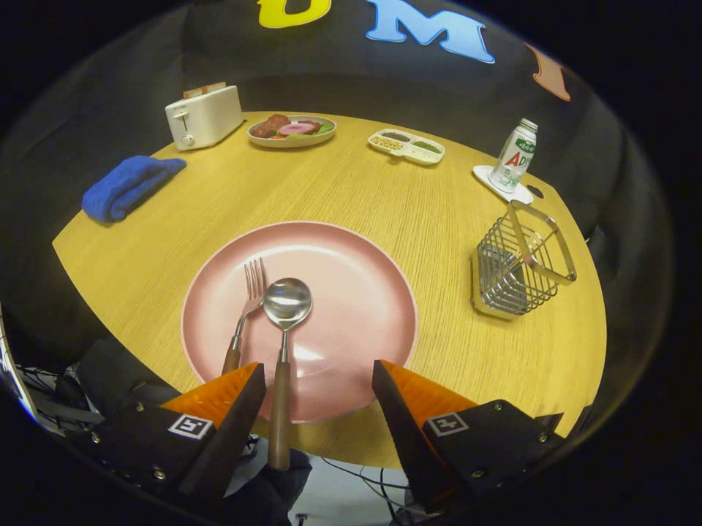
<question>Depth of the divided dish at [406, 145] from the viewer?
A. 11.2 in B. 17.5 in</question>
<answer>B. 17.5 in</answer>
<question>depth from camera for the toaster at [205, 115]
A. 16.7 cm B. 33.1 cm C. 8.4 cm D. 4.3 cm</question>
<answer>B. 33.1 cm</answer>
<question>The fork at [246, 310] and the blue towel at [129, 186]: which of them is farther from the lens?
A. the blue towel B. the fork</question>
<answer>A. the blue towel</answer>
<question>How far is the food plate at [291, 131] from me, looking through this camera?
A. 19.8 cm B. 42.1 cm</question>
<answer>B. 42.1 cm</answer>
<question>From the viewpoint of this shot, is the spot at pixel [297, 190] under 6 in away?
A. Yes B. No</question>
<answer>B. No</answer>
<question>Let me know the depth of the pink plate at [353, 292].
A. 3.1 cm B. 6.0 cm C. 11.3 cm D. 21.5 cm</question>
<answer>D. 21.5 cm</answer>
